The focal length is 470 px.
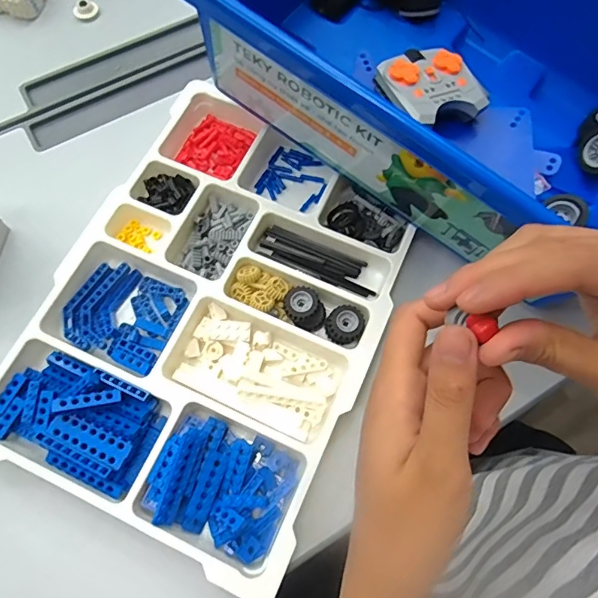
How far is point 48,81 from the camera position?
1.635 feet

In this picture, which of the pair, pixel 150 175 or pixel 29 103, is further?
pixel 29 103

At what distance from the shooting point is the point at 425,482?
0.191m

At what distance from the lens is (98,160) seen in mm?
472

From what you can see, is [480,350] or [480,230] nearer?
[480,350]

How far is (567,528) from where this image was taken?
0.257 meters

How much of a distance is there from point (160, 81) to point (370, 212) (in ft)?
0.839

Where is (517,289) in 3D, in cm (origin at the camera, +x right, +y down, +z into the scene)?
(8.4, -0.4, 17.9)

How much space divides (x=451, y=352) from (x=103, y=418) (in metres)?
0.269

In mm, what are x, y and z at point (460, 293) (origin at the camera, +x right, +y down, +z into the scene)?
(67, -2, 193)

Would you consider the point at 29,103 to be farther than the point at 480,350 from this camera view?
Yes

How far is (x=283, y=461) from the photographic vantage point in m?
0.360

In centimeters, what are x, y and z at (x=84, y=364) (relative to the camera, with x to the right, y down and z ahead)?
(-16.9, 5.2, 36.9)

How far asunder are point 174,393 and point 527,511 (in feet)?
0.842

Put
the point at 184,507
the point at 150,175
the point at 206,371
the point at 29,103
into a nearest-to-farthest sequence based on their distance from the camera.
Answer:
the point at 184,507, the point at 206,371, the point at 150,175, the point at 29,103

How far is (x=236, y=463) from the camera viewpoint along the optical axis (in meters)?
0.357

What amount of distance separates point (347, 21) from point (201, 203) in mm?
234

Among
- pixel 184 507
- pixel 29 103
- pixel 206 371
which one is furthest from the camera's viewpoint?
pixel 29 103

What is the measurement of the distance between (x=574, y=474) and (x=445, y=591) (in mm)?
108

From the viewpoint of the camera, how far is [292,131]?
402 millimetres

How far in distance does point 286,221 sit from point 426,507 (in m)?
0.281

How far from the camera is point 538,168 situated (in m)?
0.423

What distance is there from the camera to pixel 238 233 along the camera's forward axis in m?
0.420
